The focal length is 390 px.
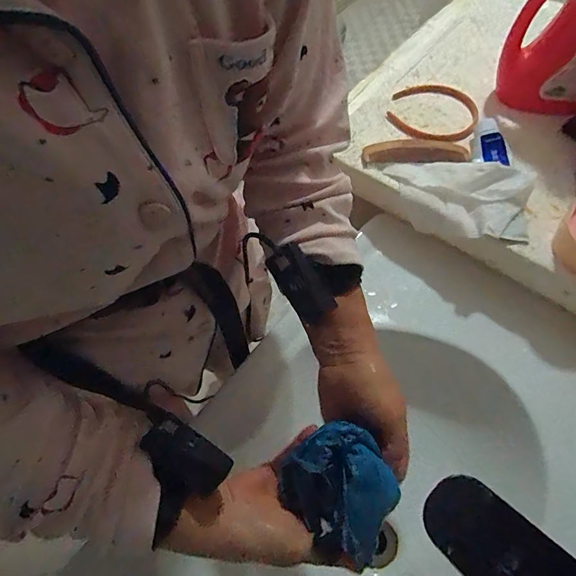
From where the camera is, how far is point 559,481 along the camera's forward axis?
45.1 centimetres

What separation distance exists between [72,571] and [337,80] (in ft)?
1.77

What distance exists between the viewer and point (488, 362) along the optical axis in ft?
1.72

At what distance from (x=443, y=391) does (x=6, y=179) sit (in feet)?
1.78

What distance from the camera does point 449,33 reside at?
29.18 inches

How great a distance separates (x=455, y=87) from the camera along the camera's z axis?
0.65 m

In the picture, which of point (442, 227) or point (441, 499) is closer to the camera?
point (441, 499)

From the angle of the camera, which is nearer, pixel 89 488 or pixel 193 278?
pixel 89 488

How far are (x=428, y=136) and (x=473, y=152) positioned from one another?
0.07 metres

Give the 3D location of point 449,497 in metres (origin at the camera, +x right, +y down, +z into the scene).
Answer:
(0.102, 0.133, 0.249)

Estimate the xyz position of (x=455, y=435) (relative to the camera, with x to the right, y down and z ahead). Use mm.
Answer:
(227, 200, 533)

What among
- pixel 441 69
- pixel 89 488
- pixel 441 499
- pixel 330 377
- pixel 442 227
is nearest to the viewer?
pixel 441 499

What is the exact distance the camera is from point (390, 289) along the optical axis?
57.7 cm

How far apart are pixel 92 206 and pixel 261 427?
40.5 centimetres

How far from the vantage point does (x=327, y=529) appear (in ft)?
1.08

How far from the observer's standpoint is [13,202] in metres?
0.18

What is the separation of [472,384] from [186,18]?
51.7cm

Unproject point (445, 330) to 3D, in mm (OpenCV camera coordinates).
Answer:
(219, 59, 547)

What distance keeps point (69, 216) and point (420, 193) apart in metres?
0.47

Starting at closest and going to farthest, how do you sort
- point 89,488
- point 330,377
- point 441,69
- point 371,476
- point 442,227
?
1. point 89,488
2. point 371,476
3. point 330,377
4. point 442,227
5. point 441,69

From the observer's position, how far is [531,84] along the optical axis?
1.990 feet

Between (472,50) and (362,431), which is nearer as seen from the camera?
(362,431)

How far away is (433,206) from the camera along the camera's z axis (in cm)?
53.6
